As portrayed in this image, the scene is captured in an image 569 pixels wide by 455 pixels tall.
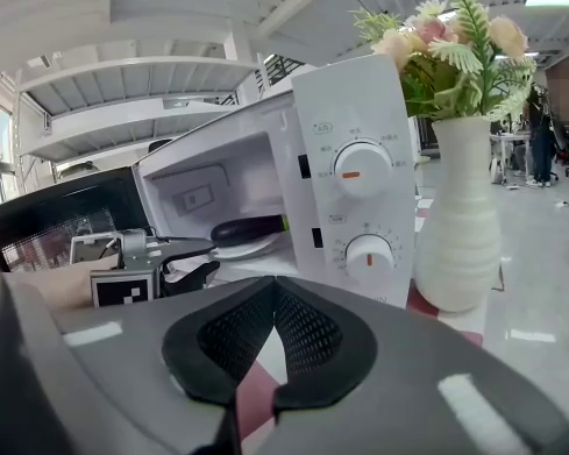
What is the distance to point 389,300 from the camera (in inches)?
6.26

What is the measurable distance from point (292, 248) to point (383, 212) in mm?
167

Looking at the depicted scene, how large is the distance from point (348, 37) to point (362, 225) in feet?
12.388

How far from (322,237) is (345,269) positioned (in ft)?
0.119

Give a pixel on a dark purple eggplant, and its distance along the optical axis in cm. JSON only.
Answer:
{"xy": [249, 230], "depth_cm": 28.8}

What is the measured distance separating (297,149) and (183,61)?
4.833ft

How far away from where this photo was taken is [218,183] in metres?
0.485

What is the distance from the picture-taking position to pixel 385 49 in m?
0.073

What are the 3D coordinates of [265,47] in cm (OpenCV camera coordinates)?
(-25.7, -254.1, 168.3)

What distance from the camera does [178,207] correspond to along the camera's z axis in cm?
38.0

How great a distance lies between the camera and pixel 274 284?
0.358ft

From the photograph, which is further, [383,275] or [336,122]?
[383,275]

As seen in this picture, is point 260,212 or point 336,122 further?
point 260,212

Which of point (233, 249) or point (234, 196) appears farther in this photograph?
point (234, 196)

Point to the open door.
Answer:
[47,221]

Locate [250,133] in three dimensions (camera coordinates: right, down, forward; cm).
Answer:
(-3.5, -9.7, 16.3)

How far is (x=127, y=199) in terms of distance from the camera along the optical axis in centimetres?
25.9

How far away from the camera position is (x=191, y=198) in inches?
16.34

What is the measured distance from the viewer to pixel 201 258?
31.0 cm
